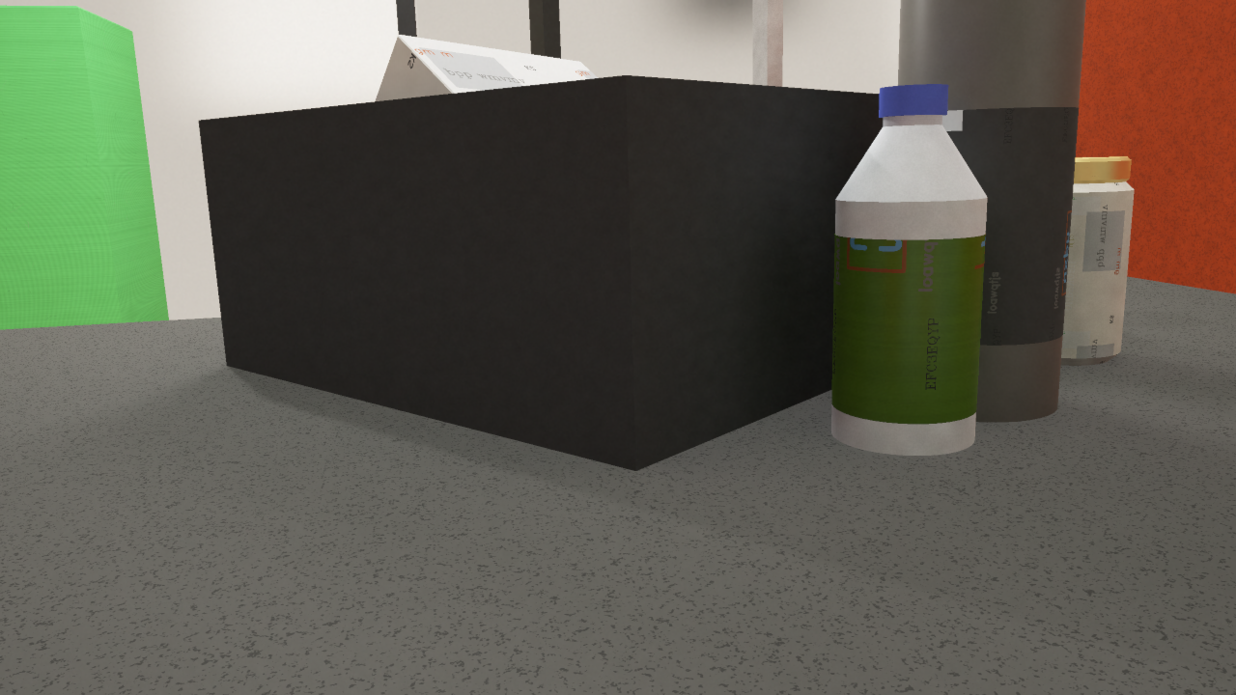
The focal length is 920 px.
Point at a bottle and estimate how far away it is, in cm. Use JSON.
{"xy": [909, 286], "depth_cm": 40.7}
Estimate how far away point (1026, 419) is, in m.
0.471
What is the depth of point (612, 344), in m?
0.408
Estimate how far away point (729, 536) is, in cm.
33.8
